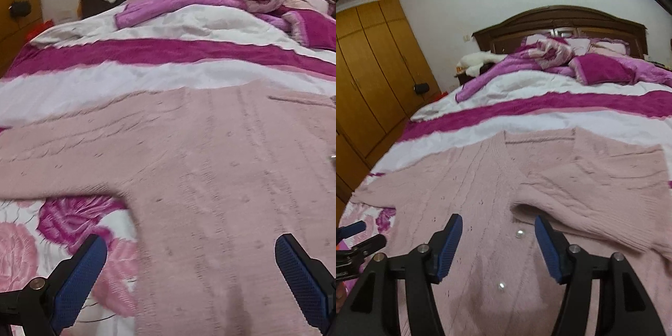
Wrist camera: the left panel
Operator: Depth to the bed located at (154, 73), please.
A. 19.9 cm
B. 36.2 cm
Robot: B
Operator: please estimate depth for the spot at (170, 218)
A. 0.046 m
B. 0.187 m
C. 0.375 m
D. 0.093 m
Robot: B
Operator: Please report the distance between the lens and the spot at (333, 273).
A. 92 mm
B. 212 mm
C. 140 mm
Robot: C
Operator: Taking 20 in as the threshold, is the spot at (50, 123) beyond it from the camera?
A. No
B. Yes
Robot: A
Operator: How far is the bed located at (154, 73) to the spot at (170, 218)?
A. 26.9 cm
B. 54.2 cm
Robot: A
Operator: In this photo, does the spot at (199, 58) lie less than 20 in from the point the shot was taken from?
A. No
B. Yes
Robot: B
